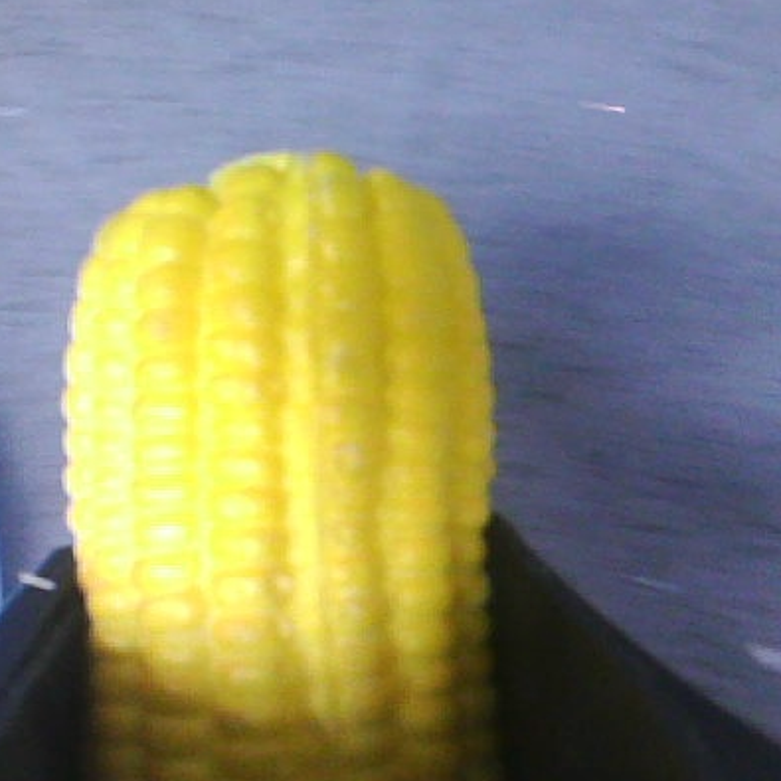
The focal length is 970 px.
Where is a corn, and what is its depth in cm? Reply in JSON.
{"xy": [279, 400], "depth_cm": 9.6}
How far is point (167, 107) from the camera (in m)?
0.264
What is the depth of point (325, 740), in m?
0.090
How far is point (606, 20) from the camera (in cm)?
26.2
